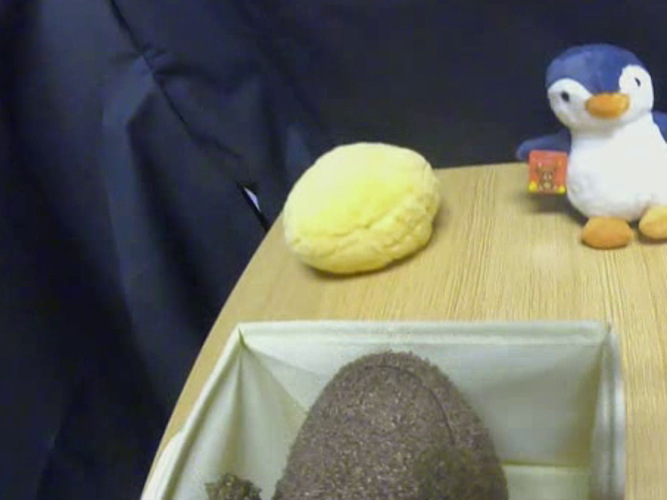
Camera distance of the spot at pixel <413, 315>? A rough figure will do. Tell me briefly. The depth is 45cm.
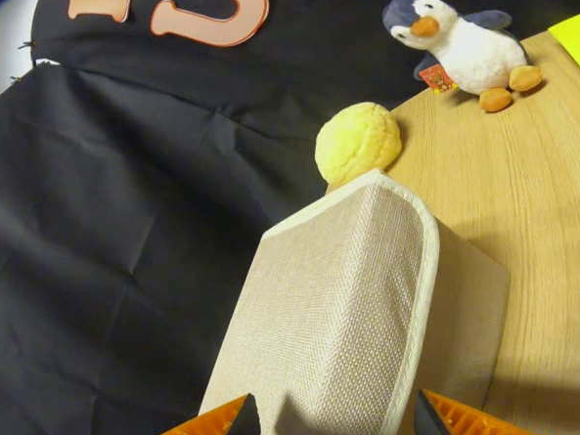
Camera distance of the yellow knobbly ball at <357, 142>? A rough figure will do. Tell me briefly. The depth is 48cm.
